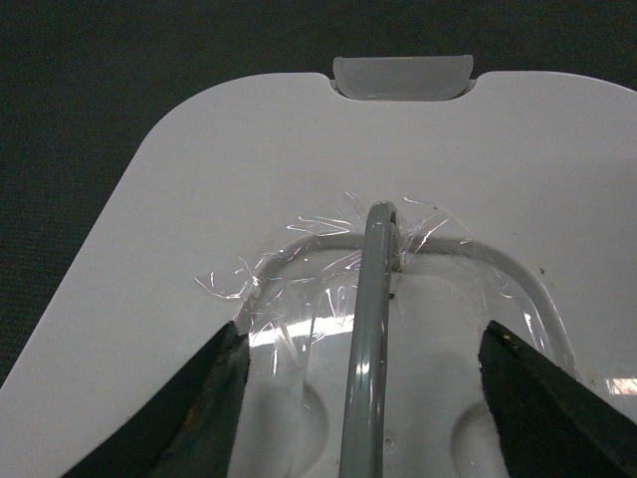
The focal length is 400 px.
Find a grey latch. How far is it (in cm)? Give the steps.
Pixel: (361, 74)
Edge pixels: (336, 80), (469, 77)
Span in the image = sqrt((469 - 336)^2 + (80 - 77)^2) = 133 px
Actual span ≈ 6.1 cm
Depth = focal length * actual span / span in the image = 400 * 6.1 / 133 = 18.3 cm
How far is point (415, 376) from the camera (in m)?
0.110
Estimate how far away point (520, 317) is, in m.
0.119
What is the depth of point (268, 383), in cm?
11.2
